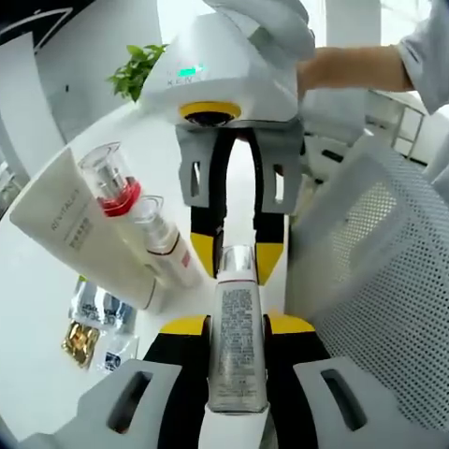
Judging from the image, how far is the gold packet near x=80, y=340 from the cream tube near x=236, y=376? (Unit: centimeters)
24.1cm
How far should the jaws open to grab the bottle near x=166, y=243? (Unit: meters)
0.031m
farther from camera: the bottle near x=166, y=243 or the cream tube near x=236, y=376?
The bottle
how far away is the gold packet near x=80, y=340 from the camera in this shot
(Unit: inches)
6.9in
